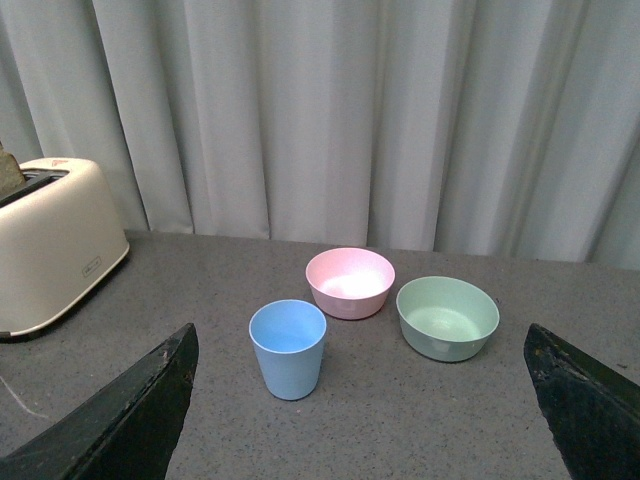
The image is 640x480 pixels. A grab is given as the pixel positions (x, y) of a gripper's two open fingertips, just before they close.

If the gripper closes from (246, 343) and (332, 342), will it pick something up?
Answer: Yes

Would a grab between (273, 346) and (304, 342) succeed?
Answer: No

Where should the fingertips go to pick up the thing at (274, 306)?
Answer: [[245, 348], [332, 341]]

